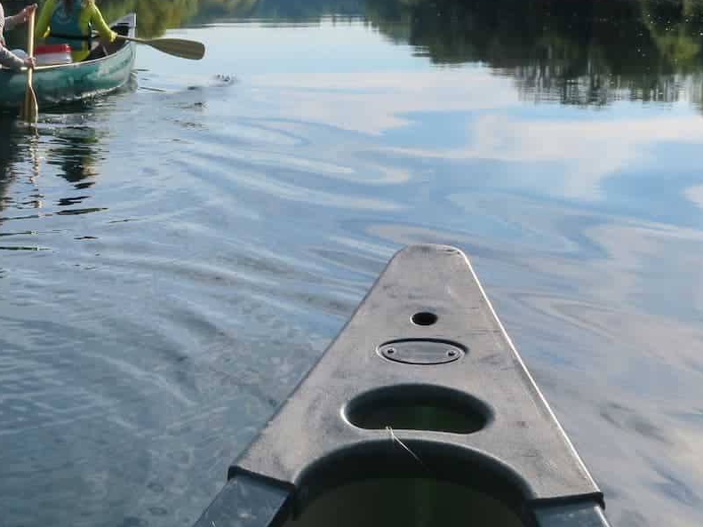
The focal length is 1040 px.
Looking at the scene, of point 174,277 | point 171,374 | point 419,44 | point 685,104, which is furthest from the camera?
point 419,44

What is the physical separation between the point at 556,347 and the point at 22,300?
2.29 m

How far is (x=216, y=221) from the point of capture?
615cm

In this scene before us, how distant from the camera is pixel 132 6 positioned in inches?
1841

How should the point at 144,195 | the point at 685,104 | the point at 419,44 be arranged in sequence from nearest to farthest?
1. the point at 144,195
2. the point at 685,104
3. the point at 419,44

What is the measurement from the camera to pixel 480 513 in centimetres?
209

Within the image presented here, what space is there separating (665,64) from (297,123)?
29.9ft

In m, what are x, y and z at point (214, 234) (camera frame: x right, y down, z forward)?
(-0.77, -0.16, 5.84)

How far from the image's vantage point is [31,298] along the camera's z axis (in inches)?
182

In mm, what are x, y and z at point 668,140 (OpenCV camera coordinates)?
(2727, -1091, 9605)

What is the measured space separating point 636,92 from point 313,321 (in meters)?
9.85

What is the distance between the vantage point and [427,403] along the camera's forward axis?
7.83 ft

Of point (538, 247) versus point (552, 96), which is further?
point (552, 96)

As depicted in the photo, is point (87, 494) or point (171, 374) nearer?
point (87, 494)

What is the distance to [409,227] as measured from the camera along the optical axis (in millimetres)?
6137

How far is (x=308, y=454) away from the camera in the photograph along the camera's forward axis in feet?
6.54

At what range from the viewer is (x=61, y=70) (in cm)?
1038

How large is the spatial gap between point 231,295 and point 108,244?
3.76 ft

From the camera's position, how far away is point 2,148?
8598 mm

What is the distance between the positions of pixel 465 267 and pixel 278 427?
1.33m

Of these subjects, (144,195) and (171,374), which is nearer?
(171,374)

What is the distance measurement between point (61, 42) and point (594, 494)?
1072 centimetres

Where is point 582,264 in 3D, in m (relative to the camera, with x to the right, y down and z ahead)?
(1.15, -0.01, 5.55)
